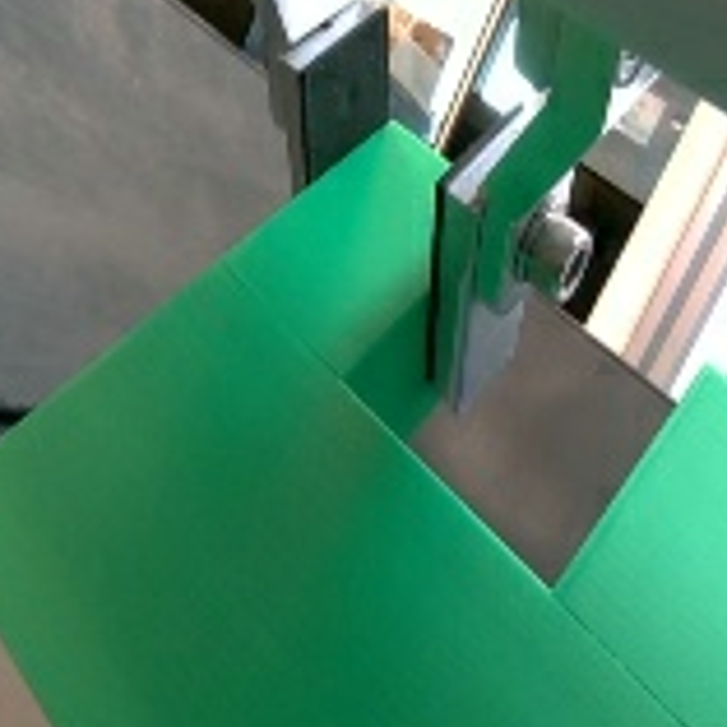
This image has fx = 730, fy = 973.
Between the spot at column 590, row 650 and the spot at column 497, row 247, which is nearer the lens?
The nearer one is the spot at column 590, row 650.

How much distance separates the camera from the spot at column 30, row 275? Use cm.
I'd say 31.7 cm.

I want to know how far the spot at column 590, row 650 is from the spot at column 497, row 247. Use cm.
5.0 cm

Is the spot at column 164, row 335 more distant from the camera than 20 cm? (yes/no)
no

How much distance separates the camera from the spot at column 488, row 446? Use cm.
It's about 57.0 cm away.

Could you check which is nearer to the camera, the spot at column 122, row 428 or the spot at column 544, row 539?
The spot at column 122, row 428 is nearer the lens.

